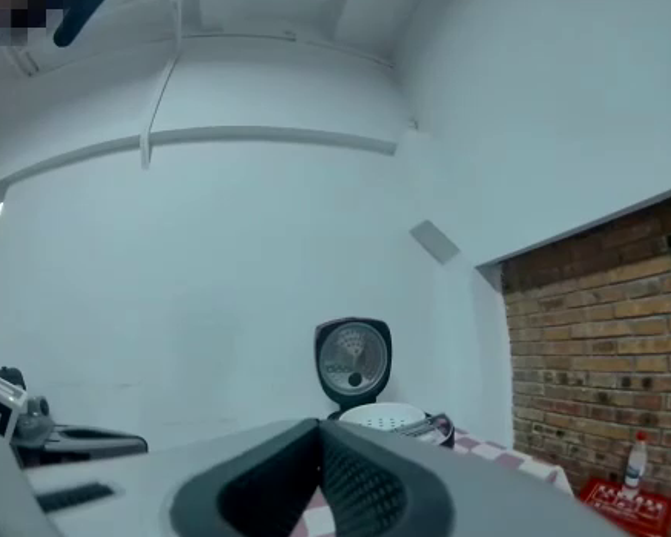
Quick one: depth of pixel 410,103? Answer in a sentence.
The estimated depth of pixel 410,103 from the camera is 1.308 metres.
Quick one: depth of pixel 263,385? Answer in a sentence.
The estimated depth of pixel 263,385 from the camera is 0.732 metres.
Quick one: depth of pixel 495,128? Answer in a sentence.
The estimated depth of pixel 495,128 from the camera is 0.799 metres.
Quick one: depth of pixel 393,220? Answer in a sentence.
The estimated depth of pixel 393,220 from the camera is 1.103 metres.
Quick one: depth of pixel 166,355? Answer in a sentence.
The estimated depth of pixel 166,355 from the camera is 0.664 metres.
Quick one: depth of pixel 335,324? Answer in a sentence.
The estimated depth of pixel 335,324 from the camera is 0.671 metres.
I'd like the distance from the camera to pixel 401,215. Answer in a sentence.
Relative to the camera, pixel 401,215 sits at a depth of 1.126 metres.
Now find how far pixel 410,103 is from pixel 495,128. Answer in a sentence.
The estimated distance from pixel 410,103 to pixel 495,128 is 0.700 metres.
